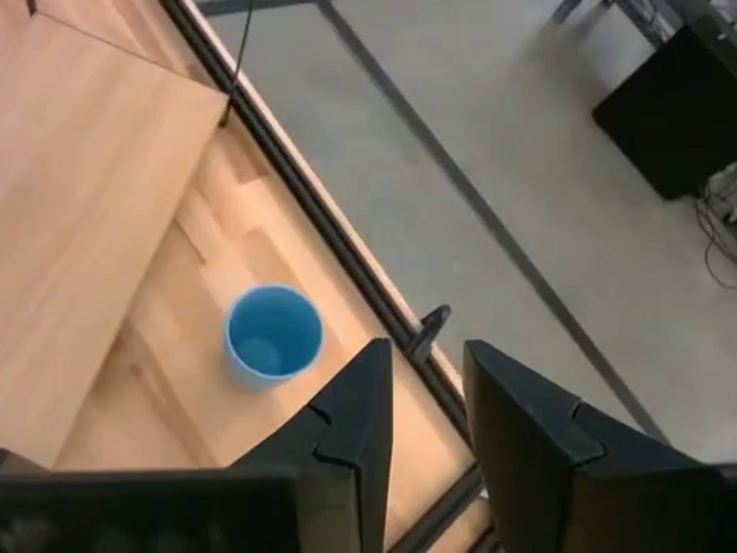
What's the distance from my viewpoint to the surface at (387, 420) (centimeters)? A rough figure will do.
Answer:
8 cm
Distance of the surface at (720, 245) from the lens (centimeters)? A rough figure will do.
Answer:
249 cm
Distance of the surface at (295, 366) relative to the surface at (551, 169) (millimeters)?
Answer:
2039 mm
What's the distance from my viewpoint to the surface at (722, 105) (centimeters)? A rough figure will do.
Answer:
210 cm
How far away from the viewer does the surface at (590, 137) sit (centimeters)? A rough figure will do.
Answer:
242 cm
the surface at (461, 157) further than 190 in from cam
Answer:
no
